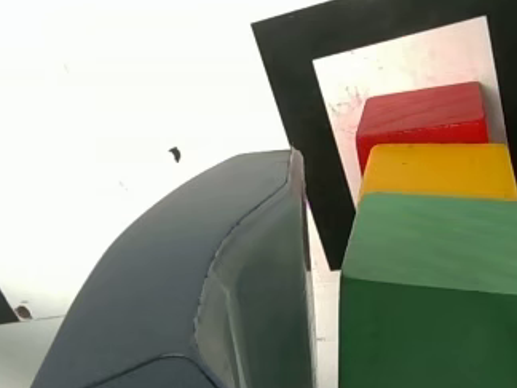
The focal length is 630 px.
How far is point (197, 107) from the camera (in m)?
0.244
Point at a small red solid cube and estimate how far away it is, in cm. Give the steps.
Location: (439, 114)
Edges: (356, 136), (484, 114)
Apparent size = √((484 - 356)² + (136 - 114)²) = 130 px
Real size ≈ 3.9 cm
Distance = focal length · real size / apparent size = 630 · 3.9 / 130 = 18.9 cm
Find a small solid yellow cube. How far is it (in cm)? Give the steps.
Location: (422, 170)
Edges: (366, 167), (513, 172)
Apparent size = √((513 - 366)² + (172 - 167)²) = 147 px
Real size ≈ 3.9 cm
Distance = focal length · real size / apparent size = 630 · 3.9 / 147 = 16.7 cm
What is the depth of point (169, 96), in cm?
24.5
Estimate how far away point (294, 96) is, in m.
0.234
